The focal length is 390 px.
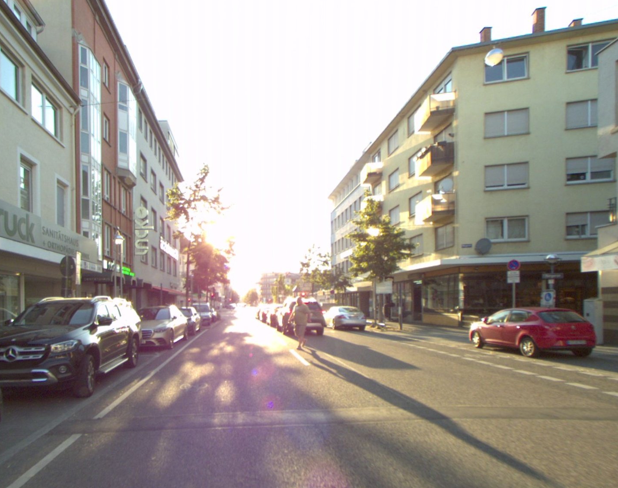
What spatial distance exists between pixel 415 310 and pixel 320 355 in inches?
821

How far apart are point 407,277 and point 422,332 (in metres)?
10.2

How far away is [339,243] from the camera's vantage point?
53274 mm

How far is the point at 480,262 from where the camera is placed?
76.8 feet

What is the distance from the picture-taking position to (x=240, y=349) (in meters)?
13.1

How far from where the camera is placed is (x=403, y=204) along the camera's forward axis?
3376cm

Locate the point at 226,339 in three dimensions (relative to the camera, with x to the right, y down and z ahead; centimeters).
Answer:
(-370, 418, 1662)

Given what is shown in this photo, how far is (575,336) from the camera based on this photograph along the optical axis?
11796 millimetres

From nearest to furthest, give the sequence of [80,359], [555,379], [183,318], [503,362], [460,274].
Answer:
[80,359] < [555,379] < [503,362] < [183,318] < [460,274]

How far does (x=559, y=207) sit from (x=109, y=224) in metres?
24.6

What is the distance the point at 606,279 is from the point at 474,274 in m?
14.1

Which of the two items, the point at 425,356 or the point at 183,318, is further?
the point at 183,318

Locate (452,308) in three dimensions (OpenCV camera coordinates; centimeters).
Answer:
(973, 468, 2938)

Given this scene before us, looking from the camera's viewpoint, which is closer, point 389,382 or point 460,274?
point 389,382

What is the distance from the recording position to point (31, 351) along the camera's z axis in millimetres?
5204

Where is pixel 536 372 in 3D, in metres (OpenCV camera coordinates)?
(5.43, 3.19, 10.38)

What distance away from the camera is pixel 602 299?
615 inches

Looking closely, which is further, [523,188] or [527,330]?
[523,188]

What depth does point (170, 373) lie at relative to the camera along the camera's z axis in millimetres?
8685

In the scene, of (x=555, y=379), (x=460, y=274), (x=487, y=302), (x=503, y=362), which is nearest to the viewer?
(x=555, y=379)

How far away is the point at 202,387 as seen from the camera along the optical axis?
7214 mm

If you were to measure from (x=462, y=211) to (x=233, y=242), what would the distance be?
13.9m

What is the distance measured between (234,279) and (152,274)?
12.2 m
